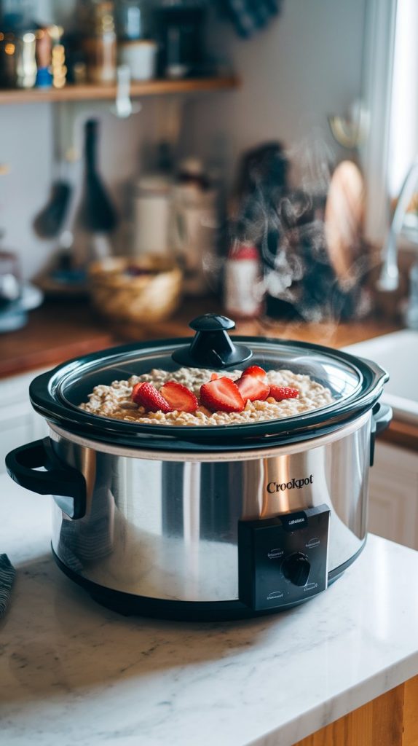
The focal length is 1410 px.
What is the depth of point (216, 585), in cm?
139.8
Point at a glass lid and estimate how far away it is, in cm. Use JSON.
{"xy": [210, 385], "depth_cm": 143.2}
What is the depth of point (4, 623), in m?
1.416
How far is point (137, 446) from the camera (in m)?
1.374
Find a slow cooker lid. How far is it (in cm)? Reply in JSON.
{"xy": [173, 353], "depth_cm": 147.6}
